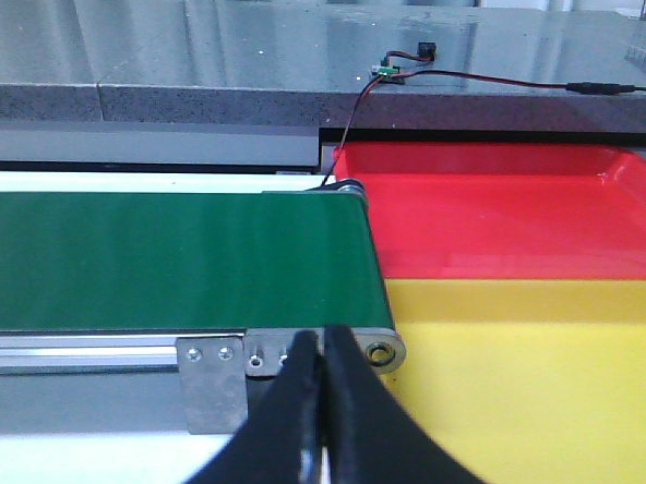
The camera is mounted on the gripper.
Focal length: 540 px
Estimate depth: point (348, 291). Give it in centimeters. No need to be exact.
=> about 30 cm
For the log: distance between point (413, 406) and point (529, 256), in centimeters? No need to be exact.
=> about 20 cm
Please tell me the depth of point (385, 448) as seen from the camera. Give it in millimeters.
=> about 71 mm
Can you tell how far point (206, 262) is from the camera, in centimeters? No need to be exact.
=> about 32 cm
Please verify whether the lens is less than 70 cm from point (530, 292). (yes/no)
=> yes
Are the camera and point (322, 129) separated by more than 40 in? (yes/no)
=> no
